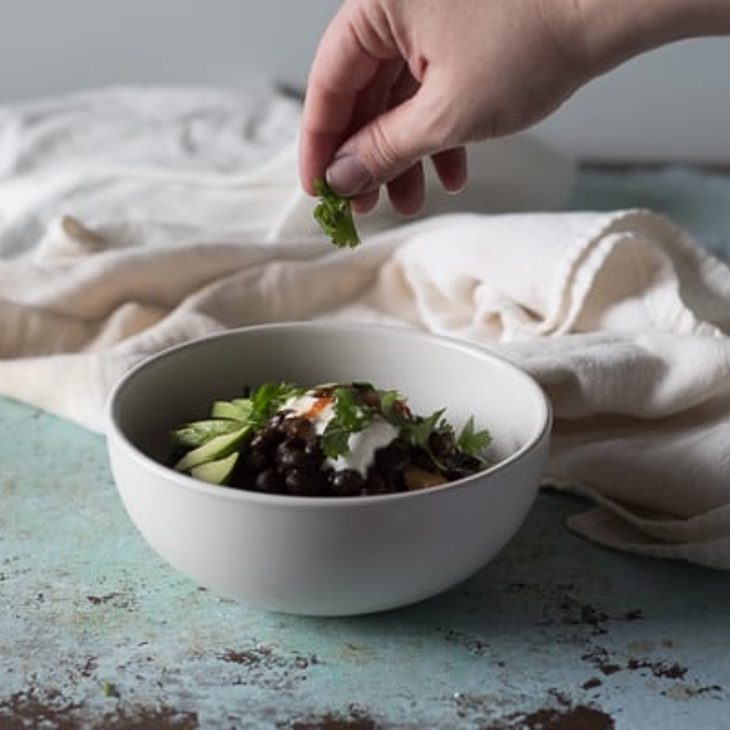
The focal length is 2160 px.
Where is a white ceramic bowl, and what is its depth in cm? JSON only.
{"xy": [327, 524], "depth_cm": 69.5}
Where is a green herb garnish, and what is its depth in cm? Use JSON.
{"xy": [336, 218], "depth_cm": 82.7}
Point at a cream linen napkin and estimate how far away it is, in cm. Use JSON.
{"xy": [491, 285], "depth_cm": 91.2}
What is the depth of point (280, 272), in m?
0.950
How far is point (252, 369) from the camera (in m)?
0.832
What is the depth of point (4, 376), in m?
0.901
